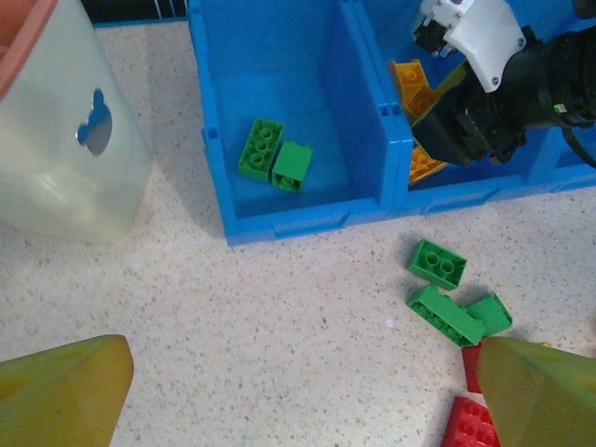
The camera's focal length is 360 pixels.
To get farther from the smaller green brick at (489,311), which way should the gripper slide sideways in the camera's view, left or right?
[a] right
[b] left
[b]
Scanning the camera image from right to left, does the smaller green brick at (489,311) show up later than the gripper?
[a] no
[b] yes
[a]
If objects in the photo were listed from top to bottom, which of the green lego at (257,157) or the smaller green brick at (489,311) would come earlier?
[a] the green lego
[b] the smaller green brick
[a]
